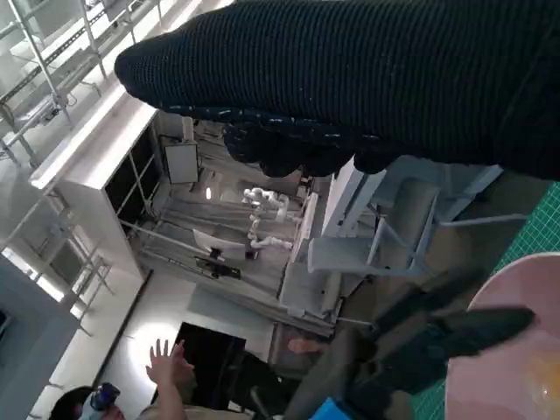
the bowl distance to camera: 28.6 cm
the spot at pixel [537, 34] to the spot at pixel [328, 81] straight line: 4.3 cm
nearest to cam (the spot at pixel [466, 381]|the spot at pixel [440, 64]): the spot at pixel [440, 64]
